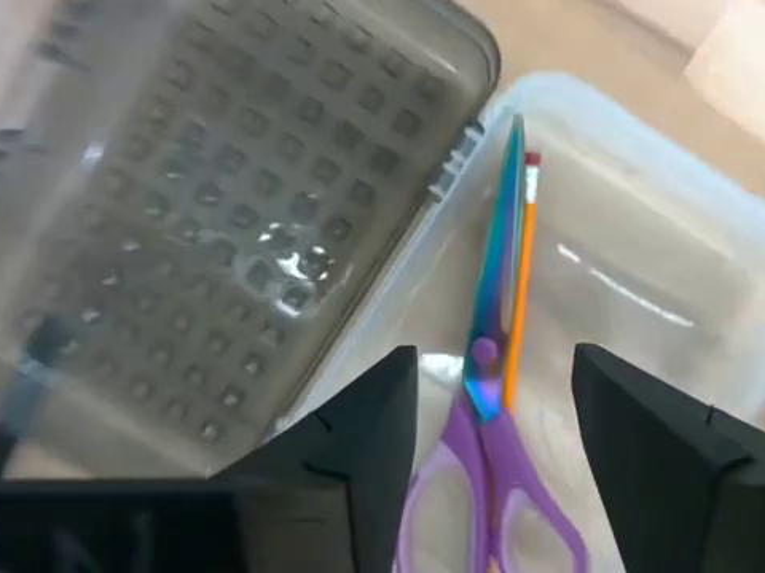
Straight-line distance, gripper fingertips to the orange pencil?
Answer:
12.6 centimetres
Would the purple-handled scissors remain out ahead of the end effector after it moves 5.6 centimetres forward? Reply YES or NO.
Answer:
YES
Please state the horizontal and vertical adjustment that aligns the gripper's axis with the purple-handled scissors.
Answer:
left by 0.2 centimetres; down by 7.6 centimetres
